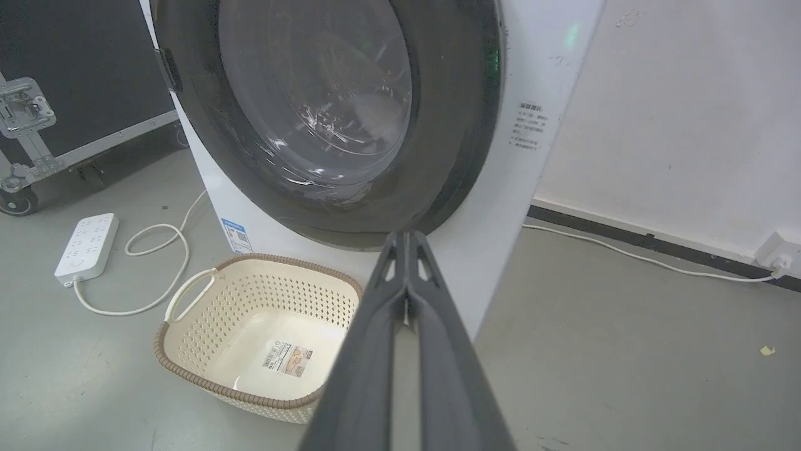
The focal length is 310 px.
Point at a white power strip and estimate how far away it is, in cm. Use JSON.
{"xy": [82, 265], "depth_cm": 71.1}
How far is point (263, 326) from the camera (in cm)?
63.5
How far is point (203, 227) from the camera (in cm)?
87.2
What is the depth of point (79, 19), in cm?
76.5
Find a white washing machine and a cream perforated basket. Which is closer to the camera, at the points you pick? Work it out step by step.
White washing machine: at (371, 108), depth ≈ 41.1 cm
Cream perforated basket: at (251, 342), depth ≈ 60.5 cm
Comparison: 41.1 < 60.5
Closer to the camera: white washing machine
